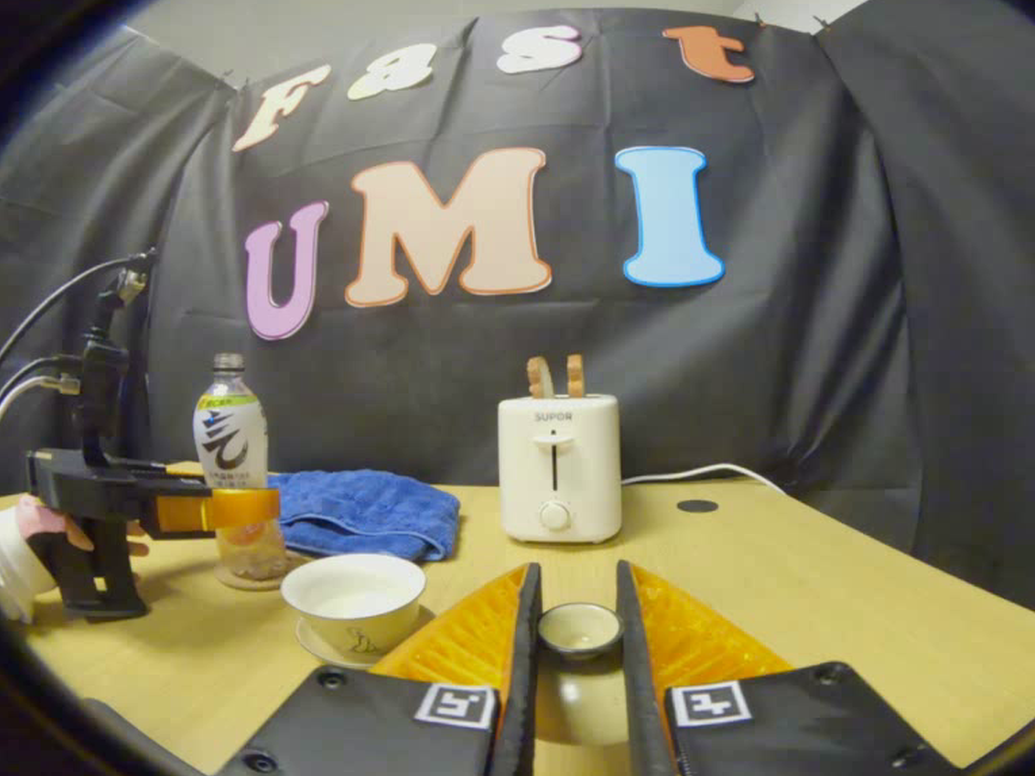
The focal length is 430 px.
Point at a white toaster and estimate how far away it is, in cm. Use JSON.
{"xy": [560, 495], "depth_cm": 46.3}
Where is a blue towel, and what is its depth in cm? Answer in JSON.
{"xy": [380, 513], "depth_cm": 45.2}
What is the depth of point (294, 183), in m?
0.742
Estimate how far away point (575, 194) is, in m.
0.752
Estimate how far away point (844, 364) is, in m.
0.758
